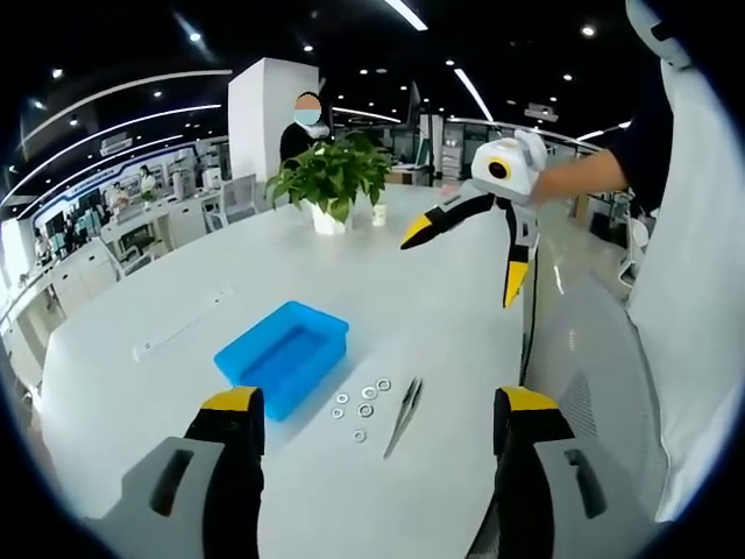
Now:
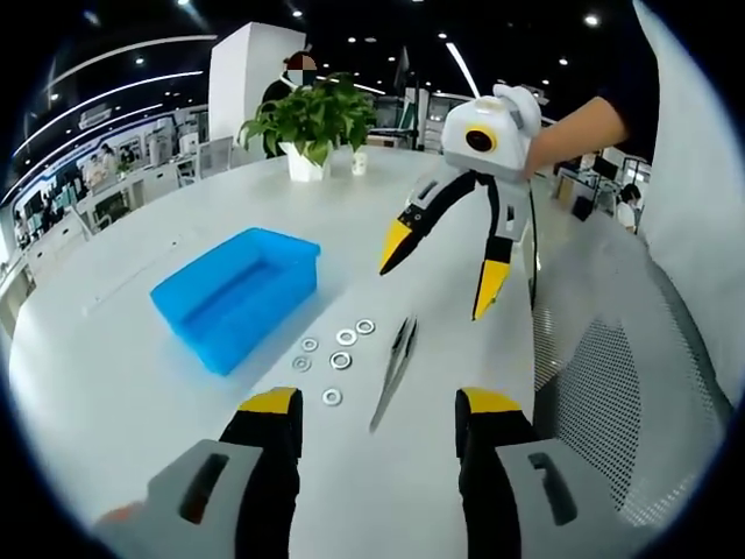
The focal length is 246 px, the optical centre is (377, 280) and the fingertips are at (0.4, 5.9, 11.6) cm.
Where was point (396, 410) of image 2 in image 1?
[404, 444]
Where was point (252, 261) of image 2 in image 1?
[291, 327]
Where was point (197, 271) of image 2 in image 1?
[250, 340]
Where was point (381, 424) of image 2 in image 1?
[392, 454]
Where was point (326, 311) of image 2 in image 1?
[354, 373]
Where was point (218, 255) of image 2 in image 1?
[265, 326]
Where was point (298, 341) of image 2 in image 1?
[334, 396]
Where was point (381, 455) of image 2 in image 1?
[393, 478]
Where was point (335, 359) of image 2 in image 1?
[361, 409]
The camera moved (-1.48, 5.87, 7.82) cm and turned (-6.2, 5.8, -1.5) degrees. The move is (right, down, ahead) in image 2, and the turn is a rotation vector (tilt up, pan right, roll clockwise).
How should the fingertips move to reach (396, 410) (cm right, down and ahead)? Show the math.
In image 1: (404, 444)
Lens distortion: too large to triangulate
Estimated depth ≈ 16.8 cm
Right of the camera ≈ 1.4 cm
Down from the camera ≈ 9.9 cm
From the fingertips = (right, down, depth) - fingertips = (1.4, 9.9, 16.8) - (0.4, 5.9, 11.6) = (1.0, 4.0, 5.2) cm
Would the fingertips close on that exact spot? no
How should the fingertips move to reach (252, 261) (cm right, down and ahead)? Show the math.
In image 1: (291, 327)
Lens distortion: too large to triangulate
Estimated depth ≈ 30.0 cm
Right of the camera ≈ -16.8 cm
Down from the camera ≈ -2.5 cm
From the fingertips = (right, down, depth) - fingertips = (-16.8, -2.5, 30.0) - (0.4, 5.9, 11.6) = (-17.2, -8.4, 18.4) cm
Would the fingertips close on that exact spot? no
